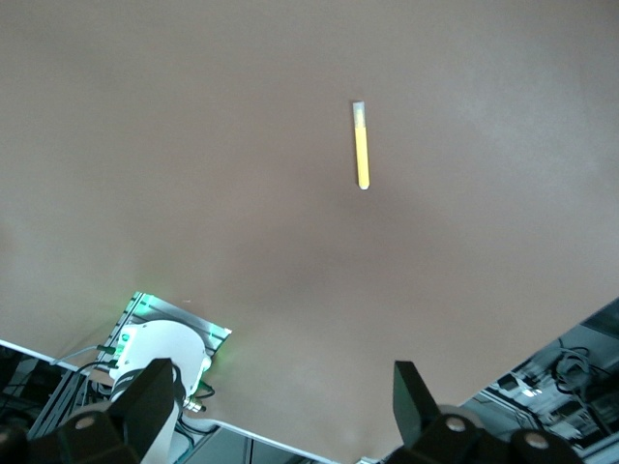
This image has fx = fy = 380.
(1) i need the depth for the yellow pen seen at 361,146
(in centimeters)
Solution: 55.7
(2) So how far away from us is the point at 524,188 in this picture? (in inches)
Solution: 23.9
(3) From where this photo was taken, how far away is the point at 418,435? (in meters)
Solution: 0.114
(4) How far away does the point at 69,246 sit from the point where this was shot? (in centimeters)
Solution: 63.3
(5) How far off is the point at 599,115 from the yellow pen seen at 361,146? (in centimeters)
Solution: 35.4
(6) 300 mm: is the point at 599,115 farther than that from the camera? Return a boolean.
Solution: True
